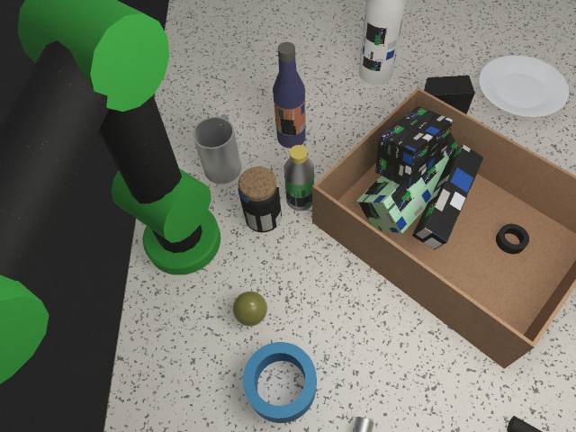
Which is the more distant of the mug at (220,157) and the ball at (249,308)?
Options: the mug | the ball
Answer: the mug
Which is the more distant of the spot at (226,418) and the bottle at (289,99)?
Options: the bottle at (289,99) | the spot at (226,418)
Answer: the bottle at (289,99)
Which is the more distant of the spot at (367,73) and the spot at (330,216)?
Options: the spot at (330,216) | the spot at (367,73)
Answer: the spot at (367,73)
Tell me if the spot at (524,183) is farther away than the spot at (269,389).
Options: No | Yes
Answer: Yes
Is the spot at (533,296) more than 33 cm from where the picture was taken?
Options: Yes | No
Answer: Yes
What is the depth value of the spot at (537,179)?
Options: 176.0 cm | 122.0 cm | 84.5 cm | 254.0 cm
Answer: 84.5 cm
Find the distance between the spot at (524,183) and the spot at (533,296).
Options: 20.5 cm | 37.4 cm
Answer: 20.5 cm
